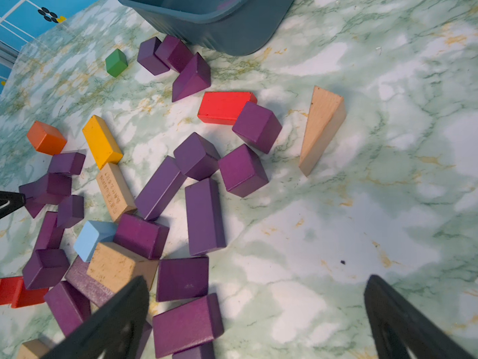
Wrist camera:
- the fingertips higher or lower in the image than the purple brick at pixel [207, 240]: lower
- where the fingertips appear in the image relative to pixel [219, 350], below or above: above
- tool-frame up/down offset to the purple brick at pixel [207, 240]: 54 mm down
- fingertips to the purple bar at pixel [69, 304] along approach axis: 78 mm
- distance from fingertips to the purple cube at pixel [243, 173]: 94 mm
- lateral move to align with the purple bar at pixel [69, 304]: 185 mm to the left
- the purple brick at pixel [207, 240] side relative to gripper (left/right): left
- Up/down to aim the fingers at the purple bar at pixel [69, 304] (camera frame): down
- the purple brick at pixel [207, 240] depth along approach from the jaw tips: 79 mm
